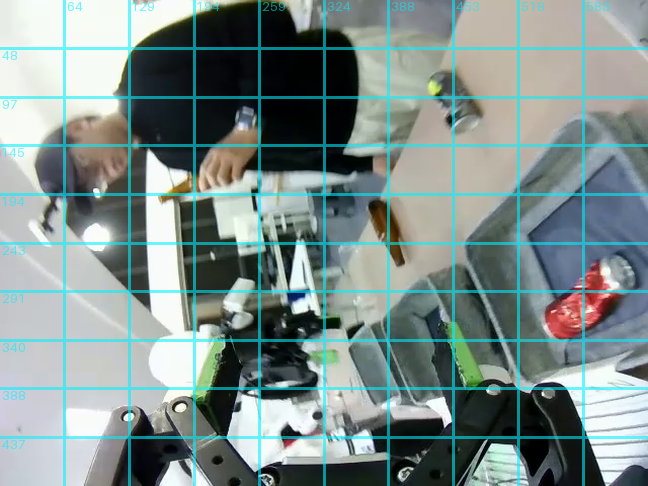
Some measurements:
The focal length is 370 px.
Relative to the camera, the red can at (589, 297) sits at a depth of 33.1 centimetres.
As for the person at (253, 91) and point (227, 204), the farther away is point (227, 204).
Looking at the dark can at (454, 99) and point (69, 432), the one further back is point (69, 432).
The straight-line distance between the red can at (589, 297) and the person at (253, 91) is 67.9 centimetres.
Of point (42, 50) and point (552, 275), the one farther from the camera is point (42, 50).
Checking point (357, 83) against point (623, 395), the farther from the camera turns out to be point (357, 83).
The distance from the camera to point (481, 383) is 9.7 centimetres.
